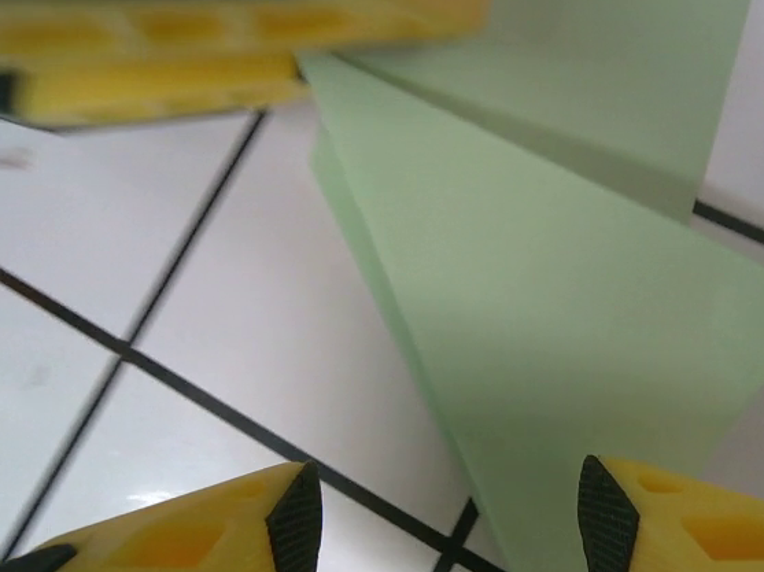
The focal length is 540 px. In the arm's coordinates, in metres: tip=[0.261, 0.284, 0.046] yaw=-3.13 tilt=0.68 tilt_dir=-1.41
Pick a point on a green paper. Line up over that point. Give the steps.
Green paper: pixel (578, 325)
Where the gripper would land: (467, 465)
Error right in the picture ~ 0.027 m
Error up in the picture ~ 0.033 m
Picture right, in the arm's axes = (cos(yaw), sin(yaw)) = (cos(-3.13), sin(-3.13)) = (-1.000, -0.012)
Picture up, in the arm's axes = (-sin(yaw), cos(yaw)) = (0.012, -1.000)
Move = error right * picture right + error up * picture up = 0.027 * (-1.000, -0.012) + 0.033 * (0.012, -1.000) = (-0.027, -0.033) m
New position = tip + move = (0.261, 0.284) + (-0.027, -0.033) = (0.234, 0.251) m
Length of the move = sqrt((-0.027)**2 + (-0.033)**2) = 0.043 m
Already lined up (within 0.02 m)? 0.043 >= 0.02, so no
